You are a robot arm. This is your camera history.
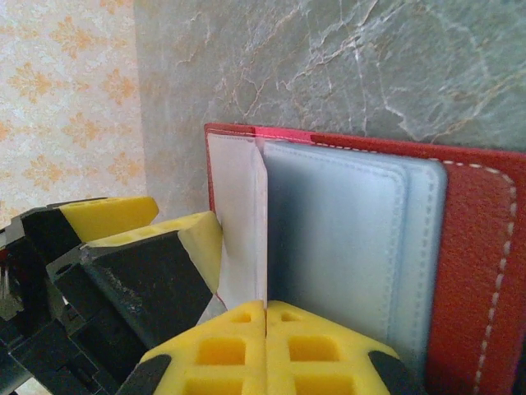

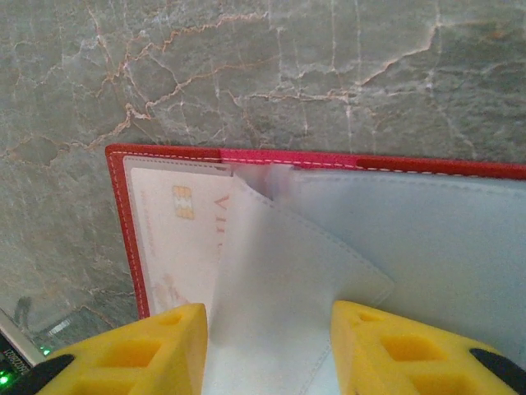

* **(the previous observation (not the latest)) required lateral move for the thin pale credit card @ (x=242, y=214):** left
